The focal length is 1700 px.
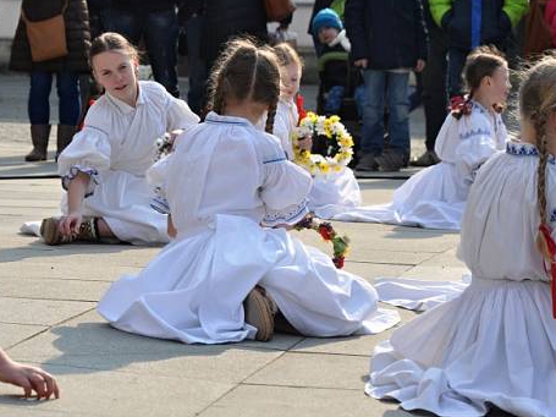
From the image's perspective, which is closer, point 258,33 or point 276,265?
point 276,265

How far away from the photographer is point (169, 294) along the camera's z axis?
689 cm

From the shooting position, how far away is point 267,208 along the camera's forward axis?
24.0 ft

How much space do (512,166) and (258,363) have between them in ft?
4.14

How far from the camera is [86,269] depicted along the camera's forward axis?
8.44 m

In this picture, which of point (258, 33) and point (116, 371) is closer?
point (116, 371)

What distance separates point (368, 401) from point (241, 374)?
599 millimetres

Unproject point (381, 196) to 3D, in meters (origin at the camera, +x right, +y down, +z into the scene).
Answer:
(0.74, -0.09, 12.17)

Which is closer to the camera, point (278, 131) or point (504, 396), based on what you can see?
point (504, 396)

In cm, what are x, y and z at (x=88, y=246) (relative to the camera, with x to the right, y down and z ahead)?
(-105, 21, 939)

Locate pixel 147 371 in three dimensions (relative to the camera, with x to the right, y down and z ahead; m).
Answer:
(-0.47, 0.59, 6.12)

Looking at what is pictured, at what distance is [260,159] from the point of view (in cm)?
724

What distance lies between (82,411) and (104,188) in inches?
172

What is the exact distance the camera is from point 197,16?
1510cm

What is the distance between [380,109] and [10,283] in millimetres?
6213

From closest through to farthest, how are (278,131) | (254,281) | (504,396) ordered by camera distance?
1. (504,396)
2. (254,281)
3. (278,131)

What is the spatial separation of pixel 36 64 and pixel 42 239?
455cm

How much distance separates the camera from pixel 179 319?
6.84 metres

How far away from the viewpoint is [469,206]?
19.4 feet

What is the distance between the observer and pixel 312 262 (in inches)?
283

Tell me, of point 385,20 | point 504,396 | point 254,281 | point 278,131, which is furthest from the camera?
point 385,20

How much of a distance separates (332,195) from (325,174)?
112 cm

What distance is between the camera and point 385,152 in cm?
1367
